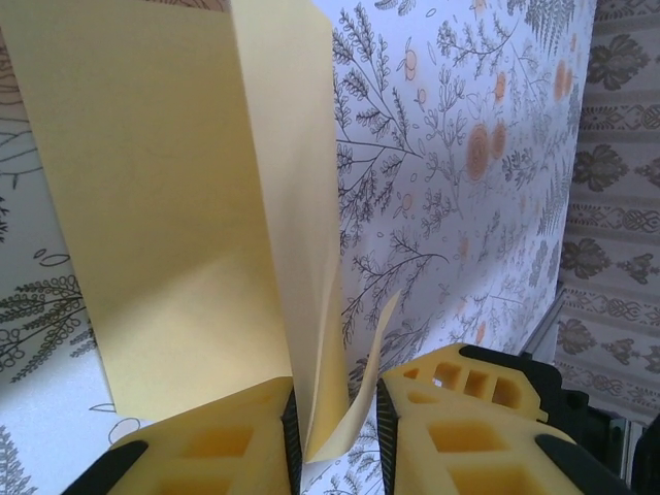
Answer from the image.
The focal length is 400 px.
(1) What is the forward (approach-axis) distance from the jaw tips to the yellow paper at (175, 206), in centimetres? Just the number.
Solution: 3.5
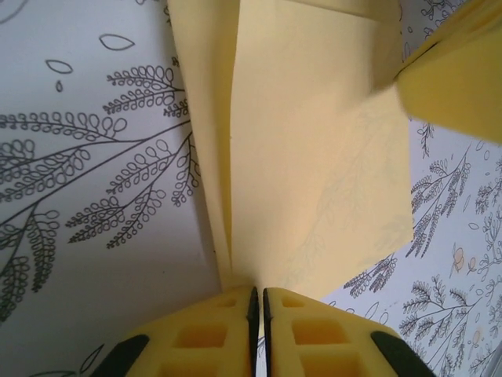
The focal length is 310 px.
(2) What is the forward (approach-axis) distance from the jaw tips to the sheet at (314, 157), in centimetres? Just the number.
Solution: 2.8
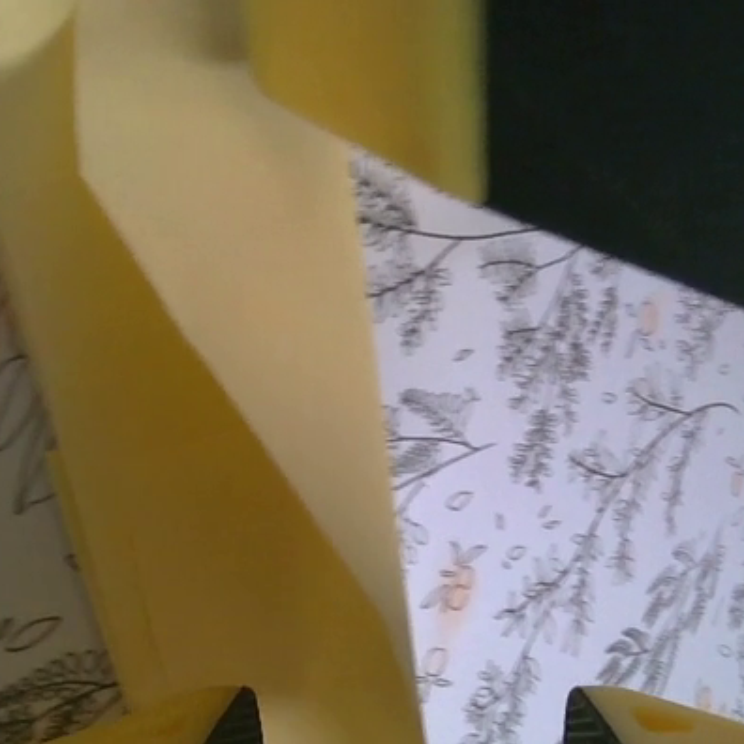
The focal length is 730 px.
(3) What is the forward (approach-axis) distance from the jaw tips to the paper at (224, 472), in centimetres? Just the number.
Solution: 2.0
